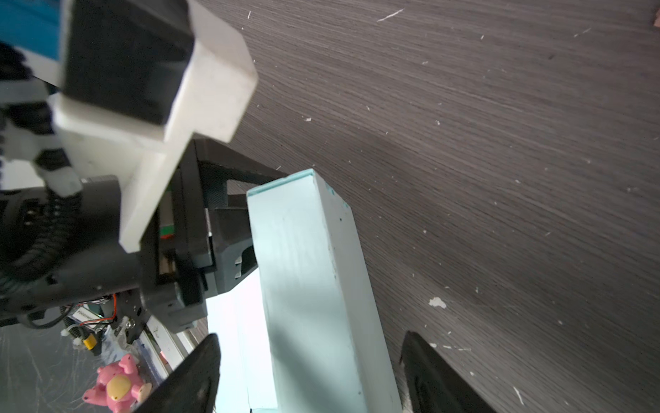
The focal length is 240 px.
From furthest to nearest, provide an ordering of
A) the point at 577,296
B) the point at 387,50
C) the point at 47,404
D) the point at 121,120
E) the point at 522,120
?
the point at 47,404, the point at 387,50, the point at 522,120, the point at 577,296, the point at 121,120

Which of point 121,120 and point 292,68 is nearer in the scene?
point 121,120

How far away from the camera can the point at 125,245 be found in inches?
4.09

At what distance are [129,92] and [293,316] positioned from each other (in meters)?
0.10

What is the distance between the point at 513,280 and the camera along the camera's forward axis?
0.548 ft

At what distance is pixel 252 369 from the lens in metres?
0.20

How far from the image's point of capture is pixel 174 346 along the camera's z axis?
27.0cm

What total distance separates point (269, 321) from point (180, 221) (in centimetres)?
6.3

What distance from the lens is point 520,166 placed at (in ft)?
0.58

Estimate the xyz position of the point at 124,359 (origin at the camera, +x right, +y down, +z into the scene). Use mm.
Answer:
(-243, 168, 266)

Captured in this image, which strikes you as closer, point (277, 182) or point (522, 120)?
point (277, 182)

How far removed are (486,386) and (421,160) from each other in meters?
0.15

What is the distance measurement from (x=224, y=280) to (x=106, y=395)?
0.28 meters

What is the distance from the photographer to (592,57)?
0.17 metres

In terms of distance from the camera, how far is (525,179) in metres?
0.17

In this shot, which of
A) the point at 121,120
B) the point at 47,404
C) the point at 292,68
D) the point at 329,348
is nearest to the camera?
the point at 121,120

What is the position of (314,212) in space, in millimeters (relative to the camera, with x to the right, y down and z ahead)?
(-8, 3, 114)

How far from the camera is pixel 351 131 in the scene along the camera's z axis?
0.23 m

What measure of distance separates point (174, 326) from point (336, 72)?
0.790 feet

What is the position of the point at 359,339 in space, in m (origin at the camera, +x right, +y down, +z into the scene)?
(0.013, 0.058, 0.113)

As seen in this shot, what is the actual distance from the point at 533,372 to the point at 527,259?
64 millimetres

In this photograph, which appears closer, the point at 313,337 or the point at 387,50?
the point at 313,337

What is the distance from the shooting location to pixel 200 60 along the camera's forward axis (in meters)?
0.06
